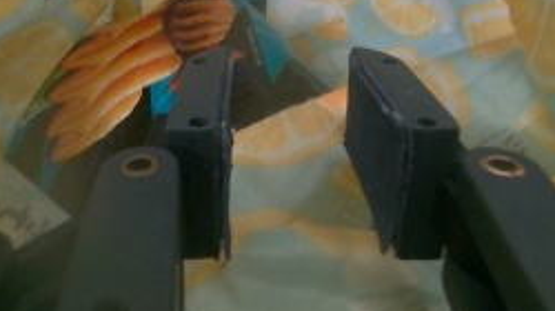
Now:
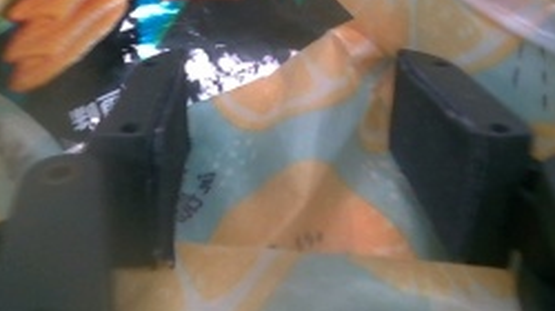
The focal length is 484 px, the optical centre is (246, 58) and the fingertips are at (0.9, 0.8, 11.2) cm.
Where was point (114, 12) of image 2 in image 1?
[131, 97]
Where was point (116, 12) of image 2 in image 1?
[133, 98]
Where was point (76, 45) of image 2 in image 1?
[103, 124]
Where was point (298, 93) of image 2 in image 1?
[272, 148]
